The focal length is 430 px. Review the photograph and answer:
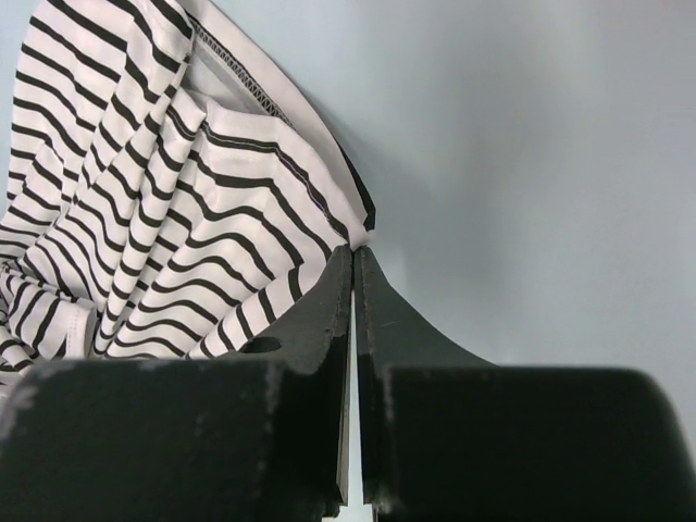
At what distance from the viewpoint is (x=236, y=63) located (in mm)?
208

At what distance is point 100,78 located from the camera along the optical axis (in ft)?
0.811

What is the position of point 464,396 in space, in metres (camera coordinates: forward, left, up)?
(0.038, -0.010, -0.012)

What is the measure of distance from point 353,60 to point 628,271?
0.131 metres

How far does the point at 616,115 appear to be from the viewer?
5.36 inches

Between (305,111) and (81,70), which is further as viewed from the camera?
(81,70)

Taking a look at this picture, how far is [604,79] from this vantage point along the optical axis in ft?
0.447

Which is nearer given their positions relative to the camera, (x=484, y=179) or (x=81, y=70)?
(x=484, y=179)

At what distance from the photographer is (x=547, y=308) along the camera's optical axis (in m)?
0.153

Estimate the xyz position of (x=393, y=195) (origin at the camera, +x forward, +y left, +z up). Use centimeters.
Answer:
(17.4, -1.6, 2.8)

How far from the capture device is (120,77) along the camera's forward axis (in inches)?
9.46

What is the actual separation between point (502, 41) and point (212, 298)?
0.193 metres

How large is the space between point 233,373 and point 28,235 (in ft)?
1.214

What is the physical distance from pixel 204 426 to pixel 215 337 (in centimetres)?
21.1

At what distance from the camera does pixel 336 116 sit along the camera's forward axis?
18.2 centimetres

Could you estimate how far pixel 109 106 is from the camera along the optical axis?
24.9 cm

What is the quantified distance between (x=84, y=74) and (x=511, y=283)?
267mm

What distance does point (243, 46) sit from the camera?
7.80 inches

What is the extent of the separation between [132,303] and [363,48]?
0.713 feet

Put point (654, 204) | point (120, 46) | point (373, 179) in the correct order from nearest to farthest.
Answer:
1. point (654, 204)
2. point (373, 179)
3. point (120, 46)

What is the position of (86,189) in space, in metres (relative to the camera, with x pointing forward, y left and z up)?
(0.281, 0.178, 0.049)

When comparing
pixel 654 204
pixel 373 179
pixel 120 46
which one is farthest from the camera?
pixel 120 46

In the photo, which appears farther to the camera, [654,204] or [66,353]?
[66,353]
